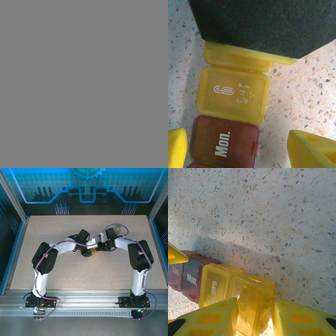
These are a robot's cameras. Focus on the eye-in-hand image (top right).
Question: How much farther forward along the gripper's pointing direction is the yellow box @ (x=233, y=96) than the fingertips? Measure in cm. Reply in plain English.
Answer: Moving straight along its axis, the tool tip reaches the level of the yellow box @ (x=233, y=96) after 1.3 cm.

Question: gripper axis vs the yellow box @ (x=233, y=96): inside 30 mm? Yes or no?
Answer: yes

